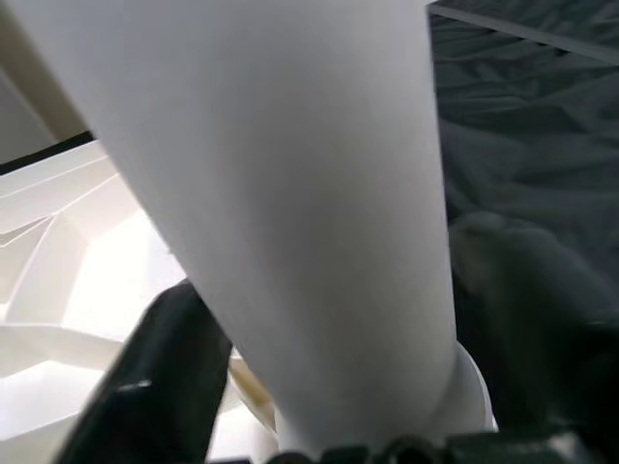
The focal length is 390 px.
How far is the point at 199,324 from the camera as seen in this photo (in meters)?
0.07

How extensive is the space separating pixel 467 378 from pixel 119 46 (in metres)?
0.09

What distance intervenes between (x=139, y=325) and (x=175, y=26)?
0.175 feet

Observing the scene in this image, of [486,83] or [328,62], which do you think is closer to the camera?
[328,62]

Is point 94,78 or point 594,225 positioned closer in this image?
point 94,78

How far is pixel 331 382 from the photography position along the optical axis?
6.7cm

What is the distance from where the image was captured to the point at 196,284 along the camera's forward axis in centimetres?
6.3

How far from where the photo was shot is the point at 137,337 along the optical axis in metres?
0.07

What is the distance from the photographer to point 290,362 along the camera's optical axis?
6.5 centimetres

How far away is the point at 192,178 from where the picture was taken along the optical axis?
5.1 cm

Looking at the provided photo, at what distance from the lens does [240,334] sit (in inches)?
2.60

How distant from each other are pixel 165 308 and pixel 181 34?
0.05 metres

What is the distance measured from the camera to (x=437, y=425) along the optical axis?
7.8 cm

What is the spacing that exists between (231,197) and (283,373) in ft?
0.12

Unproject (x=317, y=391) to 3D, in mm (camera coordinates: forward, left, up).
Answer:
(69, -1, -29)

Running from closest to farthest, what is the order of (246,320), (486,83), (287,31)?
1. (287,31)
2. (246,320)
3. (486,83)

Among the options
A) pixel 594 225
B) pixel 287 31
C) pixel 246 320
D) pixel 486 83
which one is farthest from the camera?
pixel 486 83

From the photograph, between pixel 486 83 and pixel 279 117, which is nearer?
pixel 279 117

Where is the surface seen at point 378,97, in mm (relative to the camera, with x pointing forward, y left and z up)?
(47, -8, 16)

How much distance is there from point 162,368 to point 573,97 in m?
0.35

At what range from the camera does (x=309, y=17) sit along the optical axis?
0.04 m

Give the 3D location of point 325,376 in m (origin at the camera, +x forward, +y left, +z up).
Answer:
(0.066, -0.003, -0.025)
